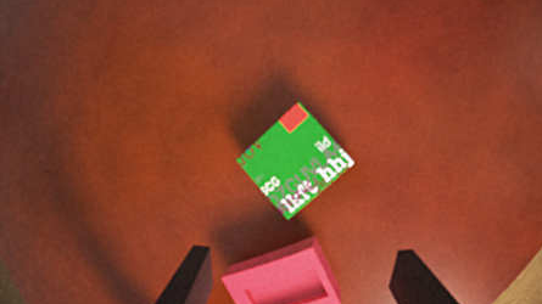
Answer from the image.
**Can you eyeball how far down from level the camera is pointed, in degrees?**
~77°

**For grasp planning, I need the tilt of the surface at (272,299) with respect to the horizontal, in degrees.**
~0°

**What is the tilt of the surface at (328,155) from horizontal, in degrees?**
~0°

